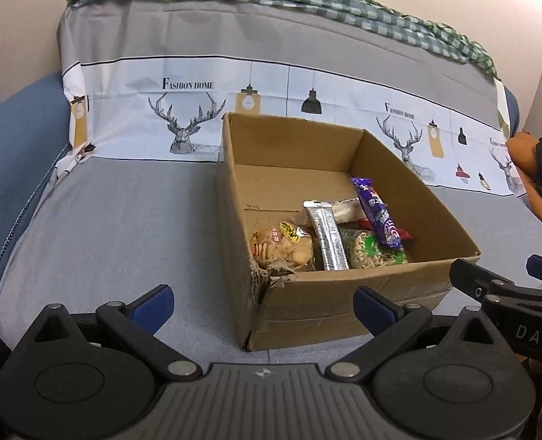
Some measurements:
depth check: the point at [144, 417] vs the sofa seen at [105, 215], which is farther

the sofa seen at [105, 215]

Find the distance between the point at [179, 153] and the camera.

about 22.2 inches

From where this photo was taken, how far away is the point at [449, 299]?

about 14.4 inches

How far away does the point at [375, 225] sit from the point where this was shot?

about 13.9 inches

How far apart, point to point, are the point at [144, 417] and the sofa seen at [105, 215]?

about 16.9 inches

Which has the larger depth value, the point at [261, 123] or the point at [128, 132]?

the point at [128, 132]

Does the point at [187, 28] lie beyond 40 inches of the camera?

no

